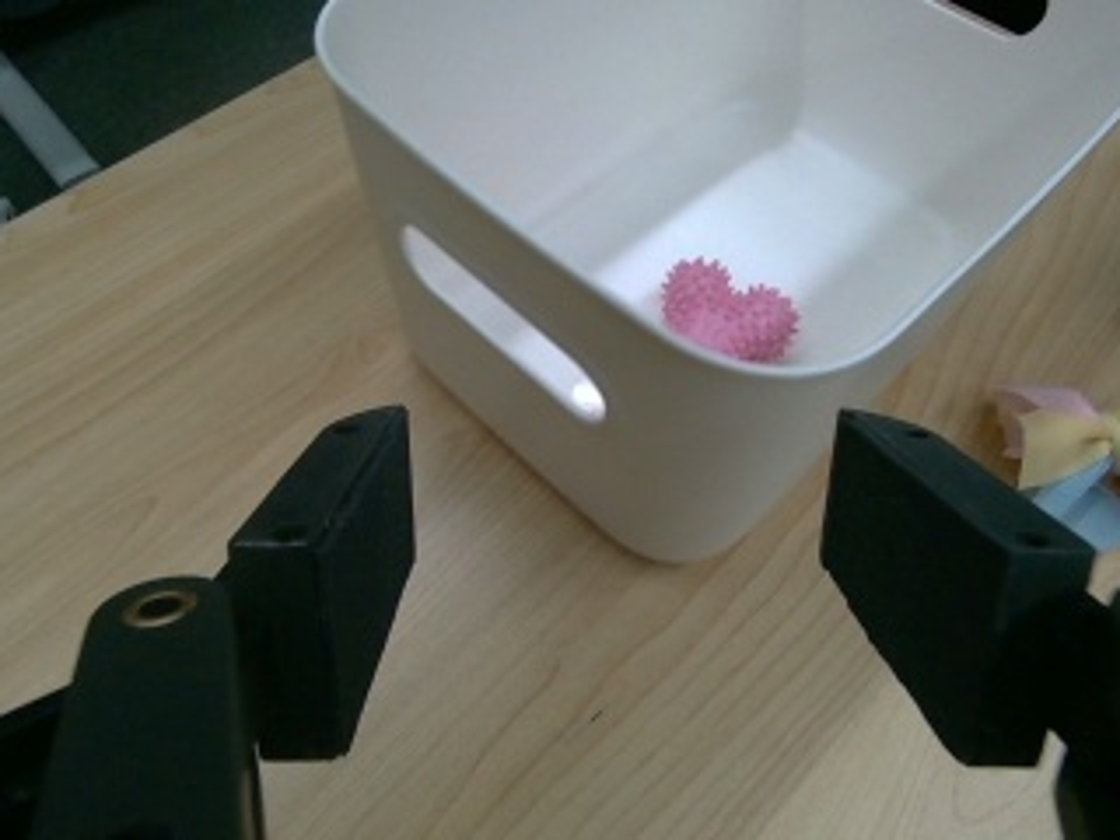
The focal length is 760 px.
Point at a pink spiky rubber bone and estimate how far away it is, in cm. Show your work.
Pixel: (733, 323)
Endpoints: (667, 284), (787, 340)
Apparent span = √((787 − 667)² + (340 − 284)²) = 132 px
Actual span ≈ 5.4 cm
Distance from the camera = focal length × actual span ÷ apparent span = 760 × 5.4 ÷ 132 = 31.1 cm
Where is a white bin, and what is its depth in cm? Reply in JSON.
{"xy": [817, 141], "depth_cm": 38.9}
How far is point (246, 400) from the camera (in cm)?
31.7
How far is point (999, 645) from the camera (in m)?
0.067
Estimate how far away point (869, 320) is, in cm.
33.7
